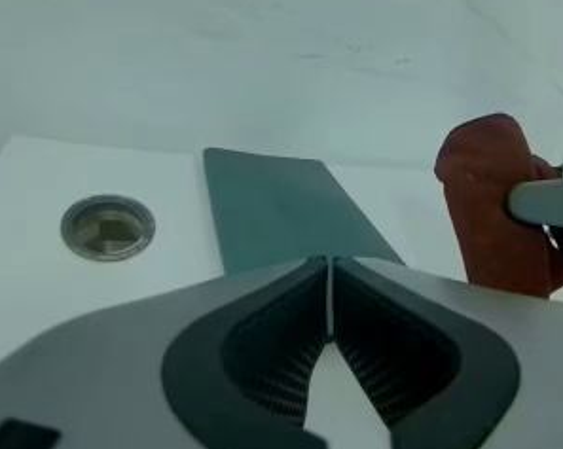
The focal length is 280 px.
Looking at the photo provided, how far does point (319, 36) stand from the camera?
285mm

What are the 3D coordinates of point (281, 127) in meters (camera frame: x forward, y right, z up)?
(0.354, -0.002, 0.122)

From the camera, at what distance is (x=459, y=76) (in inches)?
15.64

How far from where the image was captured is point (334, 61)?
12.35 inches

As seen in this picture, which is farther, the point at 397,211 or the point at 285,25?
the point at 397,211

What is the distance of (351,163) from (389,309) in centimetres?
38.2

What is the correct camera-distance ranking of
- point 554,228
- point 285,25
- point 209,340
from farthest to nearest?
1. point 285,25
2. point 554,228
3. point 209,340

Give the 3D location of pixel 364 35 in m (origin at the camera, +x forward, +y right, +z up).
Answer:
(0.300, 0.104, 0.239)

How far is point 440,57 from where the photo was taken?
1.175 ft

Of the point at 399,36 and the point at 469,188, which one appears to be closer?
the point at 469,188

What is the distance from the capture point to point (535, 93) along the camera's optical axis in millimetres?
522

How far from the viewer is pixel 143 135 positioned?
299 mm

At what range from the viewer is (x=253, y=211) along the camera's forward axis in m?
0.264

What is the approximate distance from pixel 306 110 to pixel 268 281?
303 millimetres

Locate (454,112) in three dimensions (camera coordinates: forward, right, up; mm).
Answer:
(449, 327, 195)

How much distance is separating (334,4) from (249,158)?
21.3cm

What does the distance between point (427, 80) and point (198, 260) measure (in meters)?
0.420

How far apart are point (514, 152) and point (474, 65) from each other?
1.290 feet

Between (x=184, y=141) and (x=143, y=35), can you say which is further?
(x=184, y=141)

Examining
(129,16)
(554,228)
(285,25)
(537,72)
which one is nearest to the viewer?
(554,228)

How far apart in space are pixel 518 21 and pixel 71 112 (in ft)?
2.492

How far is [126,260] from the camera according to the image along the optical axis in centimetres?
19.8

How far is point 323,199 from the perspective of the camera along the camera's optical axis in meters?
0.312
